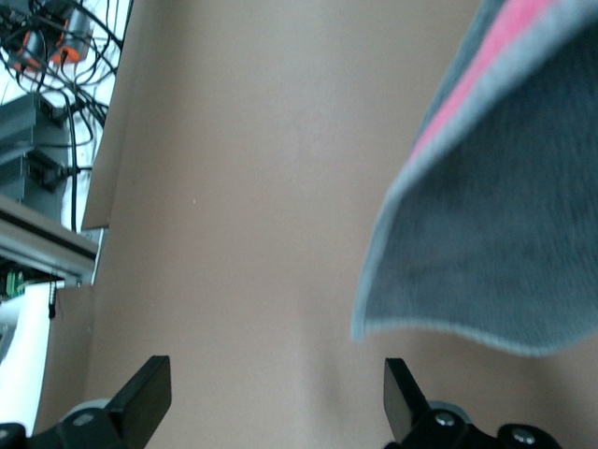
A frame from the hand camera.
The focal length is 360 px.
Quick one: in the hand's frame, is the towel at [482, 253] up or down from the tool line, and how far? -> It's 4.0 cm up in the gripper's frame.
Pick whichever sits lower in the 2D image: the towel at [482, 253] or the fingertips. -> The fingertips are lower in the 2D image.
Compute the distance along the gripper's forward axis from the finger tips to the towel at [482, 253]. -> Estimated 7.3 cm.
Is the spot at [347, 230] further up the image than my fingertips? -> Yes.
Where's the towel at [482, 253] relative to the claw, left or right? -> Confirmed: right.
